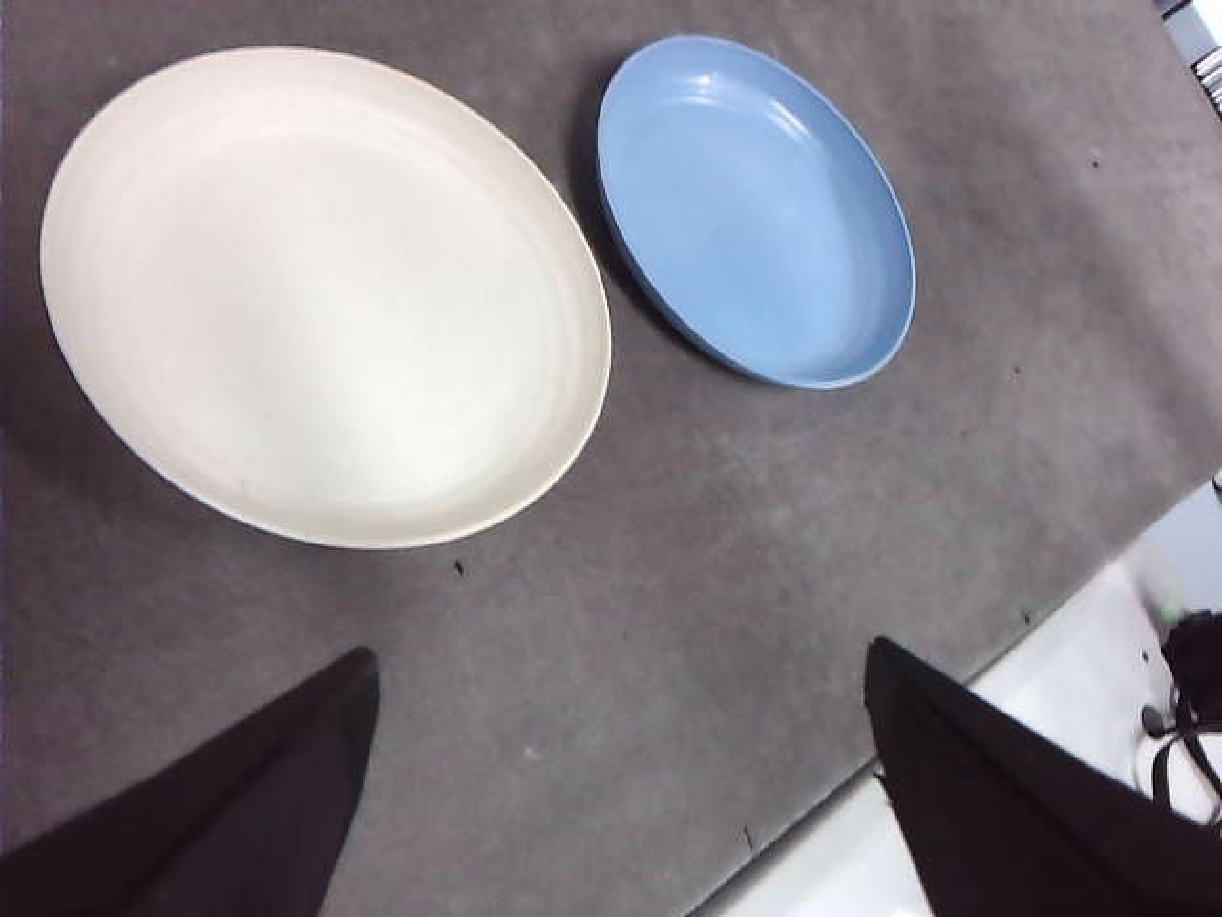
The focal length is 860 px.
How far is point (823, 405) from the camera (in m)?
0.46
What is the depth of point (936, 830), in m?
0.10
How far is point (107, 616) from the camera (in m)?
0.27
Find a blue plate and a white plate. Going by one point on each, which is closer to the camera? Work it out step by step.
Blue plate: at (758, 201), depth: about 47.7 cm
White plate: at (321, 287), depth: about 33.5 cm
Comparison: 33.5 < 47.7
Closer: white plate
